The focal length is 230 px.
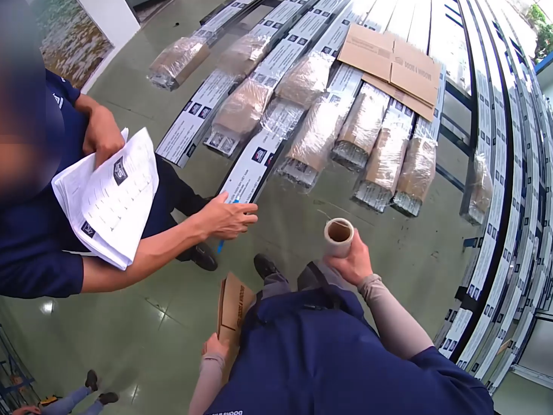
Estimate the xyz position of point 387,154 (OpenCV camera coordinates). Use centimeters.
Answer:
(32.8, -15.8, 62.0)

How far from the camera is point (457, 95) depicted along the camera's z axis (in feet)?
2.56

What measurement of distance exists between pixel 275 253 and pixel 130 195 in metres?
1.18

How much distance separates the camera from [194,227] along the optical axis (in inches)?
18.32

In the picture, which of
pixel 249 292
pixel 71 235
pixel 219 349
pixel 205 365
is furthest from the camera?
pixel 249 292

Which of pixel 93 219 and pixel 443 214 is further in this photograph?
pixel 443 214

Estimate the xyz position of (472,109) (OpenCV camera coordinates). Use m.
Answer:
(0.967, -0.481, 0.756)

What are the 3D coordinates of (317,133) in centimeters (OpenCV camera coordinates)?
(11.4, -20.5, 61.8)

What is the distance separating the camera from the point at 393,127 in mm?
659

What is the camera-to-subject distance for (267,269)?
1.44m

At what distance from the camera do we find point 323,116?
2.096ft

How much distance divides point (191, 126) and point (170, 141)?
0.274 ft

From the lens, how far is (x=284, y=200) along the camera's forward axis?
1.51 meters

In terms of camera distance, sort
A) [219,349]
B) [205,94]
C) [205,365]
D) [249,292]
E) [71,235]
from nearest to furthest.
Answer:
[71,235]
[205,365]
[219,349]
[205,94]
[249,292]

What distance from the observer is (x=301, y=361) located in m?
0.25

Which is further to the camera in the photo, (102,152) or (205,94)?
(205,94)

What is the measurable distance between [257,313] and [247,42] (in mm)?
881

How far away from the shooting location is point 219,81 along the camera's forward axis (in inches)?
27.05

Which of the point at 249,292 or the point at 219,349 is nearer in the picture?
the point at 219,349

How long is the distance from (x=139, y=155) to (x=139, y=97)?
185.1 cm

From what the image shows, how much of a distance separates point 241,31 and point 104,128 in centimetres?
78.3

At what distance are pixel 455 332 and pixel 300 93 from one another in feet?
3.34

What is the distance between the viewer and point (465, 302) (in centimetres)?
59.8
